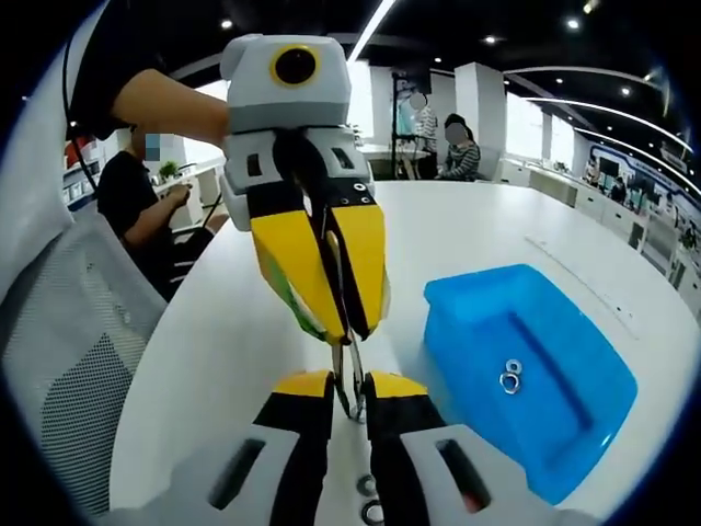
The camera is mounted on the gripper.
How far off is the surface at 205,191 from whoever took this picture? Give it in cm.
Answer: 328.8 cm
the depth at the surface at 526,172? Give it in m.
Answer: 2.113 m
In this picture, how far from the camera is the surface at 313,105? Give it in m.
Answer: 0.113 m
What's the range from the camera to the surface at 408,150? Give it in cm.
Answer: 196.2 cm
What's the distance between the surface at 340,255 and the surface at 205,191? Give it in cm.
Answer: 429.9 cm
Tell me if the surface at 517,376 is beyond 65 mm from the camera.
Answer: Yep
